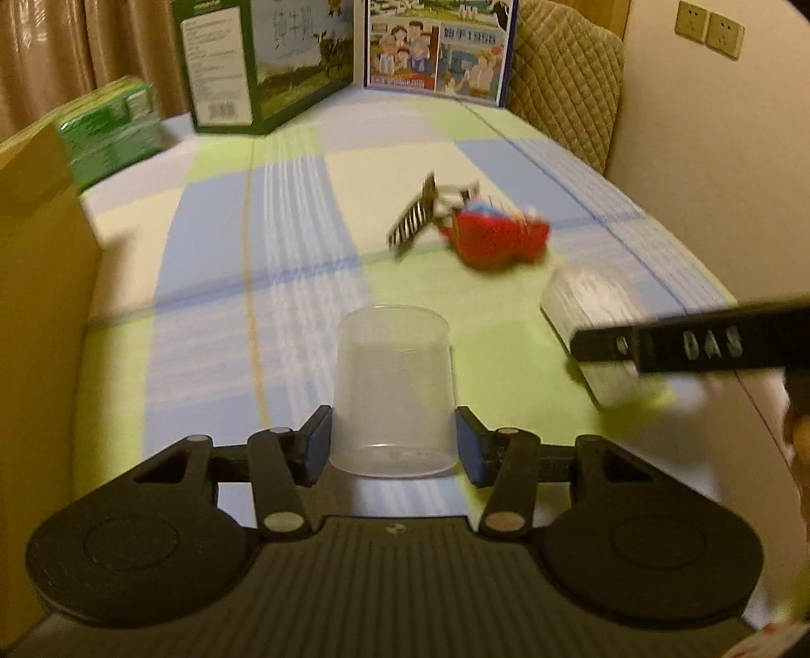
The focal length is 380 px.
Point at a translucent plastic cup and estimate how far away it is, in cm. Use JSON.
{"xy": [395, 405], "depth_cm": 13.8}
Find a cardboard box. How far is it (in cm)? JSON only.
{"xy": [257, 63], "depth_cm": 32.5}
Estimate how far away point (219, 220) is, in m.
0.28
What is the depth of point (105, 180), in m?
0.34
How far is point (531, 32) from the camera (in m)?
0.51
